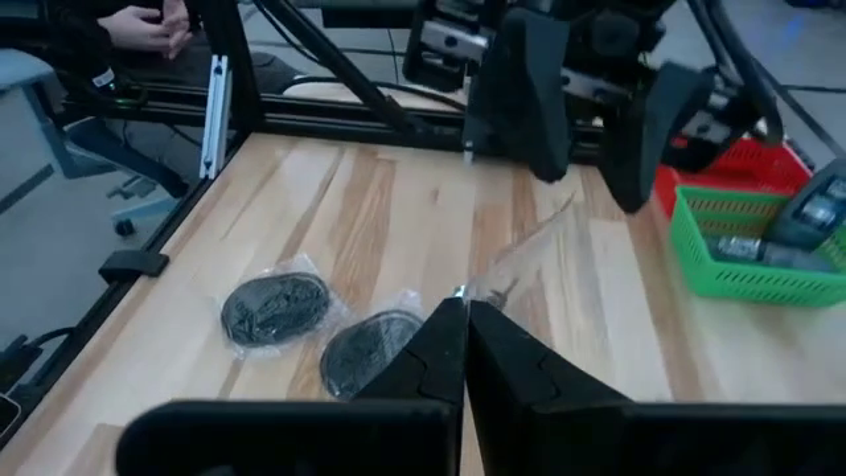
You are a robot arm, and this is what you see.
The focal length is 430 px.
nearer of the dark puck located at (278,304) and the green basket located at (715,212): the dark puck
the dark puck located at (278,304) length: 10 cm
